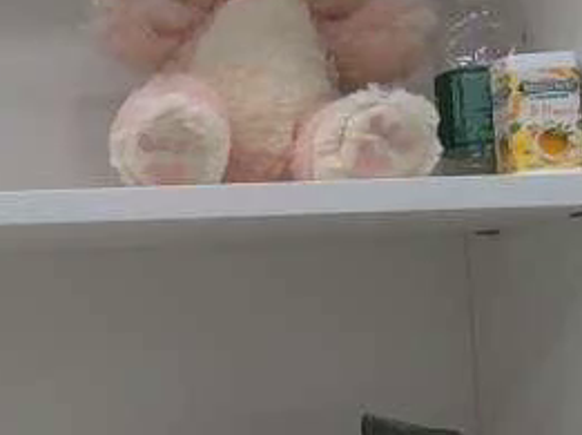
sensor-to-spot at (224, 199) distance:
0.470 m
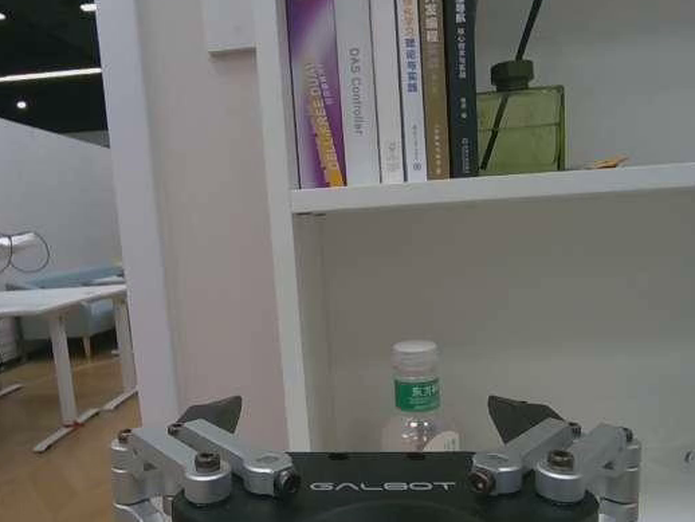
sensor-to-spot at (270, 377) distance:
0.694 m
